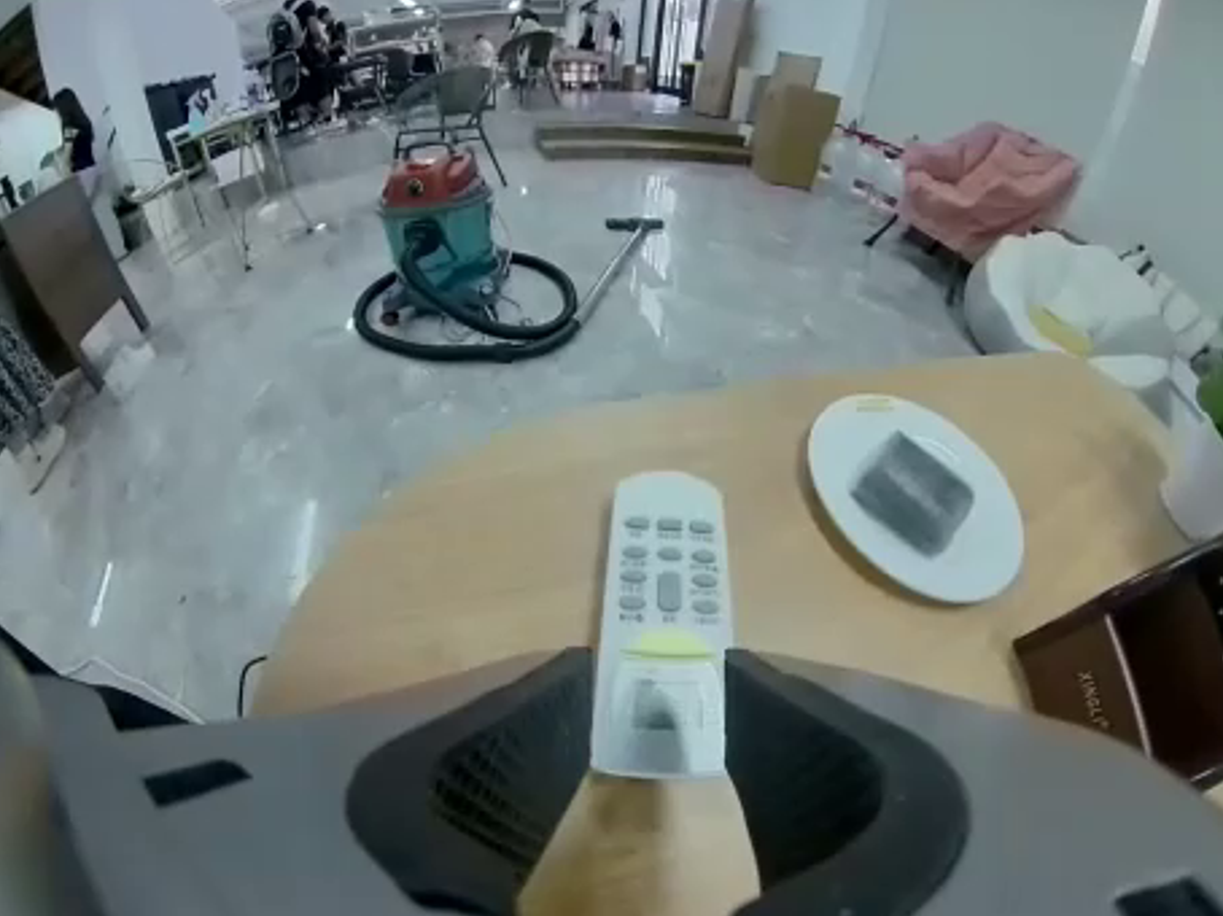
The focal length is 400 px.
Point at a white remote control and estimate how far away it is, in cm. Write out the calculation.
Location: (669, 561)
Opposite edges: (602, 621), (731, 629)
Span in pixels = √((731 − 602)² + (629 − 621)²) = 129 px
Actual span ≈ 5.1 cm
Distance = focal length × actual span / span in pixels = 400 × 5.1 / 129 = 15.8 cm
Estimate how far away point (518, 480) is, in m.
0.213
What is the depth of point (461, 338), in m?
1.030
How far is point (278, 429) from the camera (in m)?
0.784
